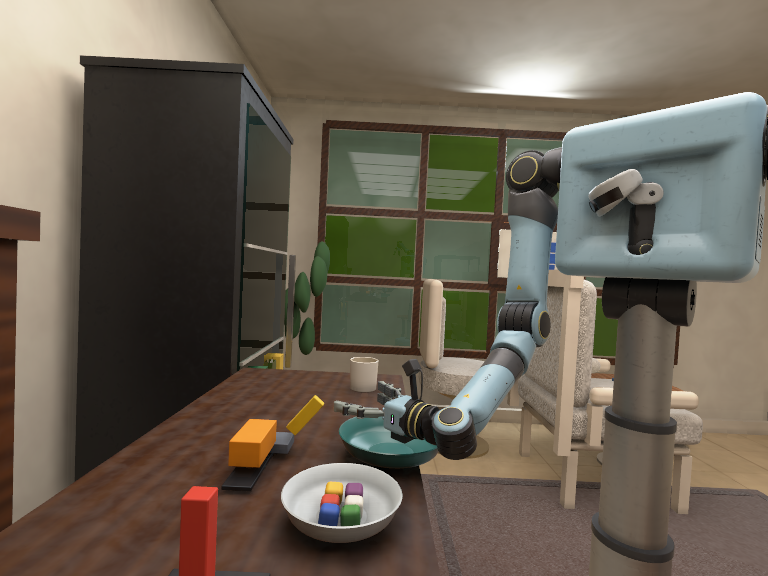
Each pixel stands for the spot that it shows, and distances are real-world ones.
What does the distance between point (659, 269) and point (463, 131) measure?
329.1 centimetres

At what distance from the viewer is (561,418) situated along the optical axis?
227.6 cm

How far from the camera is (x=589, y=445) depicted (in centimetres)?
235.6

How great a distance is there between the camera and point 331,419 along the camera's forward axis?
103.5 cm

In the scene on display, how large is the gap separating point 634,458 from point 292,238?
11.990 feet

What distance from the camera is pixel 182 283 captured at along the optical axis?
1462 millimetres

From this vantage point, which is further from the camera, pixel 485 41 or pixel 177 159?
pixel 485 41

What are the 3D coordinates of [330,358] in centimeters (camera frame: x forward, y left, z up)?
(410.0, 53.6, -70.6)

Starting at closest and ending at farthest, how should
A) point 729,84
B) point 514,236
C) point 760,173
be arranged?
point 760,173
point 514,236
point 729,84

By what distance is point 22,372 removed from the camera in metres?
1.355

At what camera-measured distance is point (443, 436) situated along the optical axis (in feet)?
2.158

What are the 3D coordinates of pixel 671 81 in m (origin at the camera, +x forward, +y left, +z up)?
(3.325, -2.335, 1.677)

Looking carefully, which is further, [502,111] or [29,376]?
[502,111]

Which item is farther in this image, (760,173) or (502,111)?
(502,111)

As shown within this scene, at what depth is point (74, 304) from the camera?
61.81 inches

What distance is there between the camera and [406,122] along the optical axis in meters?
4.021

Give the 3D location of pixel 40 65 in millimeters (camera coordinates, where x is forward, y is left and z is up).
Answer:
(1365, 1146, 742)

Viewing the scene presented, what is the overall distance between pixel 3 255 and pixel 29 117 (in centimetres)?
101.1

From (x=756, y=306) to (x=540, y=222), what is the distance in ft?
15.347

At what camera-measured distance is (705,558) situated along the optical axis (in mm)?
1987

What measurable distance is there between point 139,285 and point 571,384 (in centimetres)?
214.6

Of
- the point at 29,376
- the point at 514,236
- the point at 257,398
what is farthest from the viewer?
the point at 29,376

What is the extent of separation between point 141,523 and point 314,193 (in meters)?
3.697
